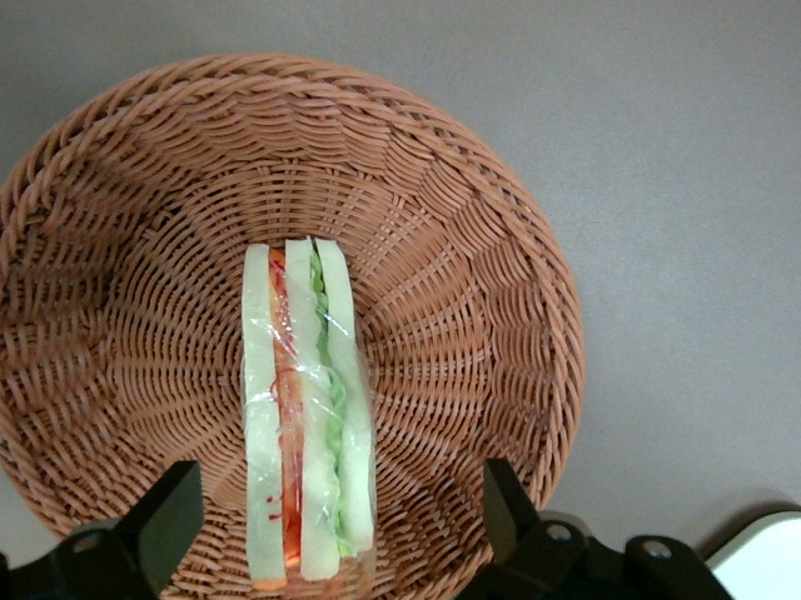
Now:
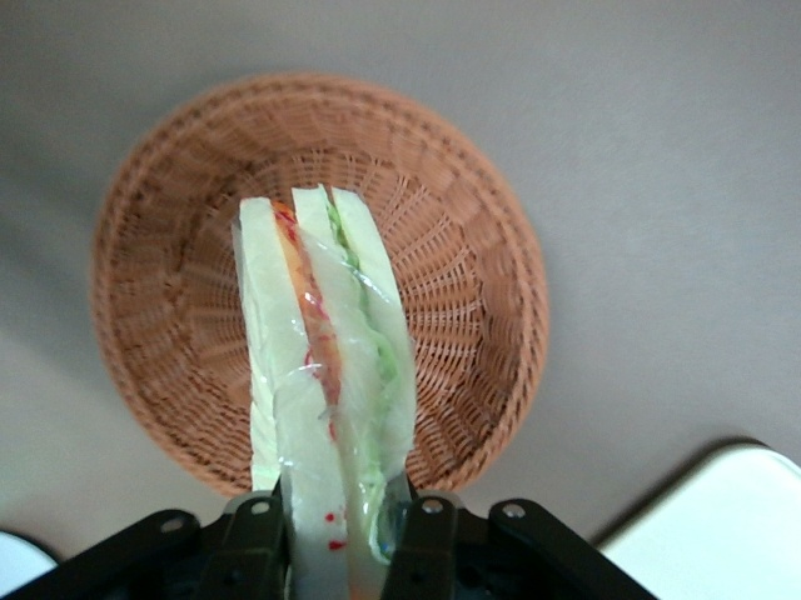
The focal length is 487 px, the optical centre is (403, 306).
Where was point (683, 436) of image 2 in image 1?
[717, 503]
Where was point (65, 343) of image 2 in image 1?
out of view
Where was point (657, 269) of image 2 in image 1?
[695, 311]
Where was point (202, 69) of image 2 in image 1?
[137, 50]
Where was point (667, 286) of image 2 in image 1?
[705, 331]
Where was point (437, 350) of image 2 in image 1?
[436, 410]
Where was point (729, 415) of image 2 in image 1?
[768, 478]
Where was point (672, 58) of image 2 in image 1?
[721, 64]
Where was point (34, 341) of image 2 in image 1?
out of view
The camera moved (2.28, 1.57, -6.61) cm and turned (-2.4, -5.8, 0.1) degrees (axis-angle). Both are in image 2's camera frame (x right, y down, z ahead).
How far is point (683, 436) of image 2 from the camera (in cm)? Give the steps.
In image 1: (717, 503)
Lens distortion: small
Without the rotation = (717, 503) rotated by (2.4, 5.8, -0.1) degrees = (786, 493)
Disparity in x = 786 - 683 = 103 px
Pixels from centre = 786 - 403 = 383 px
Depth = (focal length * move right - pixels from centre * move ahead) / disparity = (487 * 2.28 - 383 * (-6.61)) / 103 = (1110.36 - (-2531.63)) / 103 = 3641.99 / 103 = 35.4 cm
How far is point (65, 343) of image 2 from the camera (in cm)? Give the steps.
In image 1: out of view, so can't triangulate
Depth ≈ 39.4 cm
